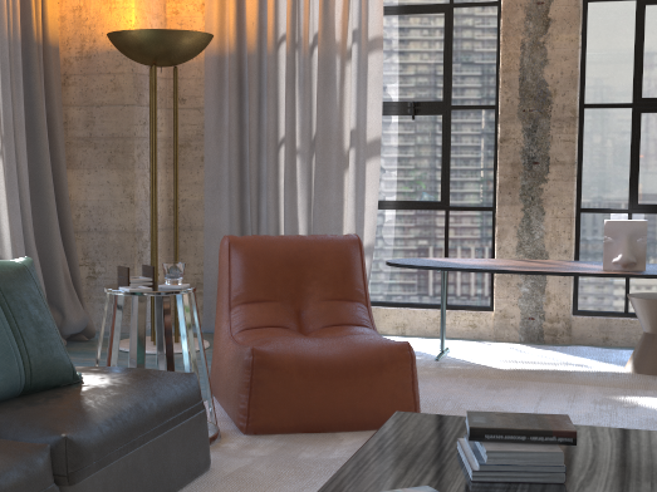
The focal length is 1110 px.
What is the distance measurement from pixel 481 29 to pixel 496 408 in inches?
112

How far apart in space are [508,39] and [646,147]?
1039 millimetres

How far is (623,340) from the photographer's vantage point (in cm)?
679

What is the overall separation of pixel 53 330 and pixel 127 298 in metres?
3.65

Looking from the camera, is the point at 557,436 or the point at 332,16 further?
the point at 332,16

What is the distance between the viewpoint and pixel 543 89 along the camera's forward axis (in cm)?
679

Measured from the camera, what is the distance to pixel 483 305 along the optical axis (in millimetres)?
7057

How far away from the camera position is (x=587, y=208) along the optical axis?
6845mm

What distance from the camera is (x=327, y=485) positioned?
8.76 ft

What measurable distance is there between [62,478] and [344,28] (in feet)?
14.6

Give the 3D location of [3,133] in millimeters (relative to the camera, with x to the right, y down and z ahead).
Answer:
(-1810, -626, 6117)

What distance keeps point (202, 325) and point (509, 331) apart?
1.93m

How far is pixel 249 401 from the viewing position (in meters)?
4.41

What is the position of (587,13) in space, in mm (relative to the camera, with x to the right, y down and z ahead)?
(1526, -1377, 6753)

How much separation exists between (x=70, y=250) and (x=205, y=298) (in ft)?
3.21

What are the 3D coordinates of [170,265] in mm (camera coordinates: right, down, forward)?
(-604, 74, 4214)

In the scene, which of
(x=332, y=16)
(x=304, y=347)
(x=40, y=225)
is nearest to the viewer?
(x=304, y=347)

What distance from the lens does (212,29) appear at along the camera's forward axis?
715cm

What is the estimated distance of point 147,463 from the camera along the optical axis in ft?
11.1

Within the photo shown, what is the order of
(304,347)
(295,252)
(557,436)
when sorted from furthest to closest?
(295,252) > (304,347) > (557,436)

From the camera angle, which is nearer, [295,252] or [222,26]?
[295,252]

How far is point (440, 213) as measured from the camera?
23.3ft

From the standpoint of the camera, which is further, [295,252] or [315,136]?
[315,136]
